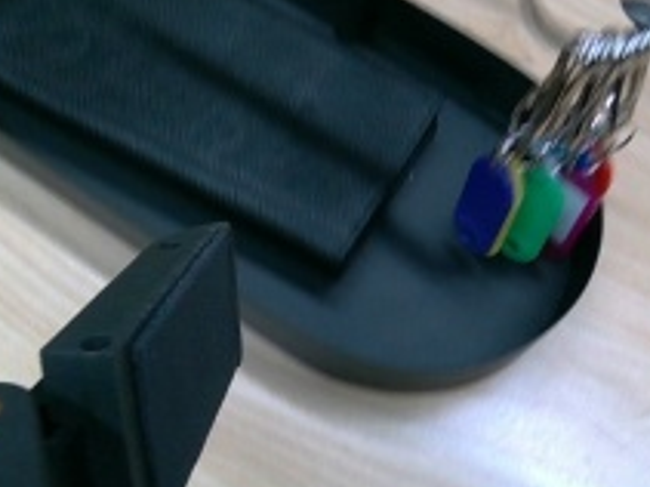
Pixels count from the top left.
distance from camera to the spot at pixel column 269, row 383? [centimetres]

24.1 centimetres.

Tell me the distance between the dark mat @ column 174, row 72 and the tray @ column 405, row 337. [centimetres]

I'd say 14.3 centimetres.

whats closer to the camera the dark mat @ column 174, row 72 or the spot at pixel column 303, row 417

The spot at pixel column 303, row 417 is closer.

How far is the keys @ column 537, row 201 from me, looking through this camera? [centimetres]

Around 24.4 centimetres.

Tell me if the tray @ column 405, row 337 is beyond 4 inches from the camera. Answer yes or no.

yes

